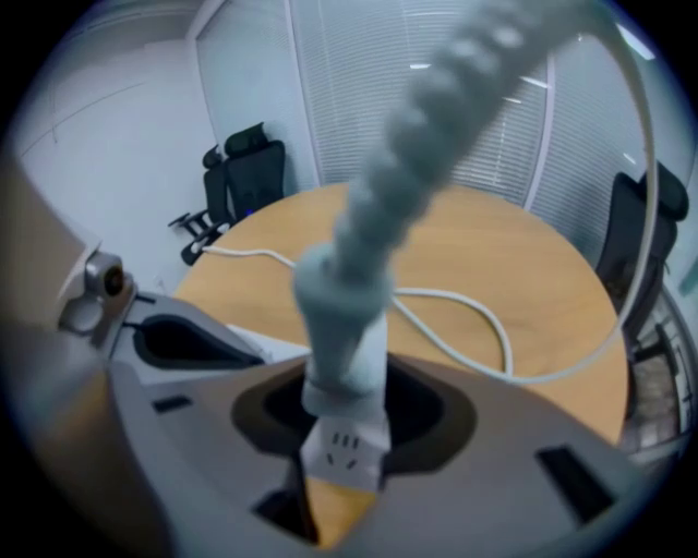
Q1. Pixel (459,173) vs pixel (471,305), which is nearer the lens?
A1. pixel (471,305)

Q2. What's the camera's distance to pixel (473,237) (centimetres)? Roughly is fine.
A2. approx. 27 centimetres

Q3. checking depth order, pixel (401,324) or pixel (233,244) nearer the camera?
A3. pixel (401,324)

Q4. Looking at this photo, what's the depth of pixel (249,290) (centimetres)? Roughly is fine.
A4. approx. 23 centimetres

